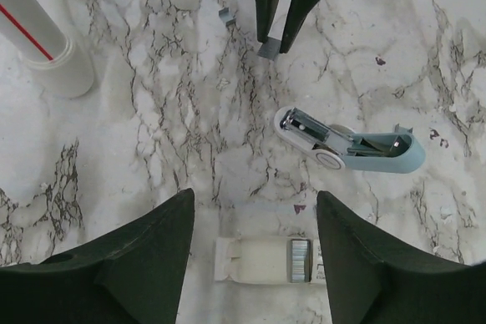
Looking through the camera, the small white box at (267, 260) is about 9.1 in away.
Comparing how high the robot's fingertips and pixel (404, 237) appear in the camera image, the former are higher.
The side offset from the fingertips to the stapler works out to 2.5 in right.
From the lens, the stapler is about 9.6 in away.
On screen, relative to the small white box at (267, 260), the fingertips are higher.
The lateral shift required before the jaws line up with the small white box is 0.2 in right.
